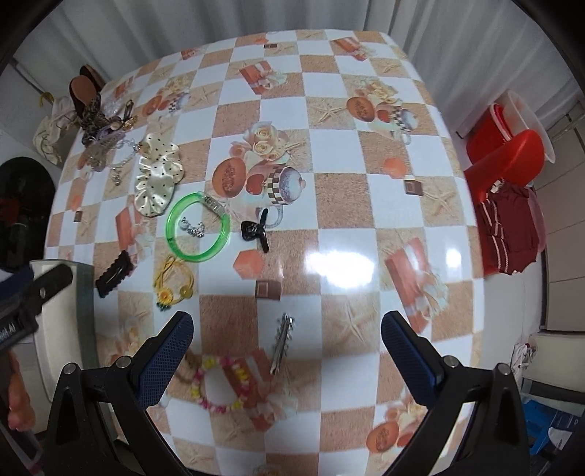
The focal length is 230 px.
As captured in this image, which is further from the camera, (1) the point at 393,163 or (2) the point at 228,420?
(1) the point at 393,163

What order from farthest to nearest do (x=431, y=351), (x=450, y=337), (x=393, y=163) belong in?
1. (x=393, y=163)
2. (x=450, y=337)
3. (x=431, y=351)

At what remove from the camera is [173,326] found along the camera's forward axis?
92 mm

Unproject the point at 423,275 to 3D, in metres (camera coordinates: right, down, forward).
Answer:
(0.151, 0.028, 0.214)

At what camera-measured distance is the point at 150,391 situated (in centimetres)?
6.2

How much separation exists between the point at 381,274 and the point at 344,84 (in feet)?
0.923

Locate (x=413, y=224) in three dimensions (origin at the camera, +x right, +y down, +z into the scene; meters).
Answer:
(0.144, -0.029, 0.225)

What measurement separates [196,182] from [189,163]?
0.034 m

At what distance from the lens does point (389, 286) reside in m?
0.216

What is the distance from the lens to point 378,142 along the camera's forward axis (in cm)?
24.6

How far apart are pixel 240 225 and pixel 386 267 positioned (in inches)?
6.38

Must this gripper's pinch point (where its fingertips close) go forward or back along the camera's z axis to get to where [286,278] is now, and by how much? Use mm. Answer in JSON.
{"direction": "forward", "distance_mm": 95}

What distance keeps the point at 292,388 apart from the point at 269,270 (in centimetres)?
12.9

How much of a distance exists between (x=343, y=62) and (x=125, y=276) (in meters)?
0.472

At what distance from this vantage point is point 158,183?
0.217 m

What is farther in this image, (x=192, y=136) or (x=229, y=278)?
(x=192, y=136)

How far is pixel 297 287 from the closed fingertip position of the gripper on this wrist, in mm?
93

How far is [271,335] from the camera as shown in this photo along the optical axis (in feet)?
0.705

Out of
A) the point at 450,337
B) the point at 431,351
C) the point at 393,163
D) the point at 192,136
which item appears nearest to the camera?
the point at 431,351

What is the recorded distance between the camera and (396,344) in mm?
87

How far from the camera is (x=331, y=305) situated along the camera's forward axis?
0.711ft

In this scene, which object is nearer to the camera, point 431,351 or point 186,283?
point 431,351

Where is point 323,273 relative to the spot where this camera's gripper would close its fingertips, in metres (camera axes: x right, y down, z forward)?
(0.036, -0.013, 0.094)

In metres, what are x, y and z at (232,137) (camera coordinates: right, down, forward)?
(-0.069, -0.145, 0.258)

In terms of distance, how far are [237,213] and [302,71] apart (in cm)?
26.2

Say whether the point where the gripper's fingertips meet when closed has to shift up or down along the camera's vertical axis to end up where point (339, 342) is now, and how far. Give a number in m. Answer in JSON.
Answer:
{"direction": "down", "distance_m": 0.056}

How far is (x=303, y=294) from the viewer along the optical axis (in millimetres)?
220
